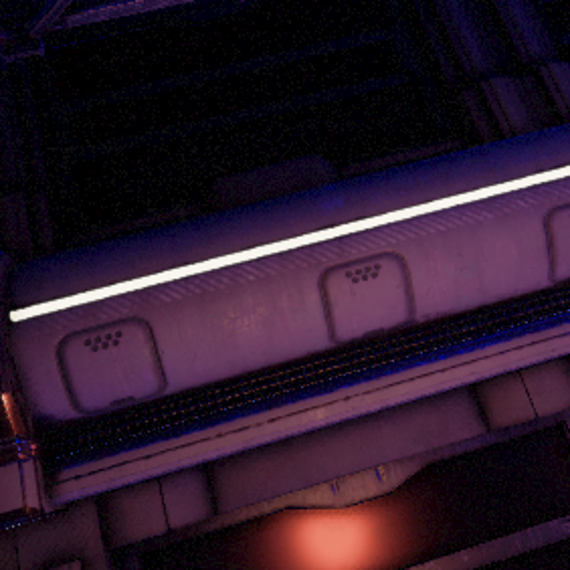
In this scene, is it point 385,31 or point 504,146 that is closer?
point 504,146

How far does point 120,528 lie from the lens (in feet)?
16.3

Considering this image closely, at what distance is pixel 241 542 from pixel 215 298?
82.1 inches

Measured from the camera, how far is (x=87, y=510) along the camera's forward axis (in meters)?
4.85

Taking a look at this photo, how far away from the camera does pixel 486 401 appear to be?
5475 mm

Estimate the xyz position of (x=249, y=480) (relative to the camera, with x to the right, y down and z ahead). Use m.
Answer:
(-0.28, 1.48, 5.28)

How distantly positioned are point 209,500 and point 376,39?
15.1 feet

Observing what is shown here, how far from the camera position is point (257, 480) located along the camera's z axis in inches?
208

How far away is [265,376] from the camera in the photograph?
15.7ft

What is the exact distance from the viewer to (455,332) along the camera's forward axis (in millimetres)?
4928

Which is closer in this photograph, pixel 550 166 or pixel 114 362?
pixel 114 362

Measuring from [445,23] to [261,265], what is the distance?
3.36 meters

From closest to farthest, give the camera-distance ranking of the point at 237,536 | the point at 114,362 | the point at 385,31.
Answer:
the point at 114,362
the point at 237,536
the point at 385,31

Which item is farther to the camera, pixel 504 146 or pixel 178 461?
pixel 504 146

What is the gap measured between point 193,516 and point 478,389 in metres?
2.47

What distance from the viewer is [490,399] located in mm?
5462

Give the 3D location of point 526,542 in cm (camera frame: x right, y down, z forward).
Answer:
(185, 194, 534)

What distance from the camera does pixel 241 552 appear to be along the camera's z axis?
5.30m

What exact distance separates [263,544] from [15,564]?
181cm

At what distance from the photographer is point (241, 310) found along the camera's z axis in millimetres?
4460

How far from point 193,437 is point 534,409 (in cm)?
271

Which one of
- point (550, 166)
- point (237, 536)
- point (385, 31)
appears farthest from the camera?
point (385, 31)

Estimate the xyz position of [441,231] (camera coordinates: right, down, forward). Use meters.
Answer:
(1.11, -0.40, 4.62)
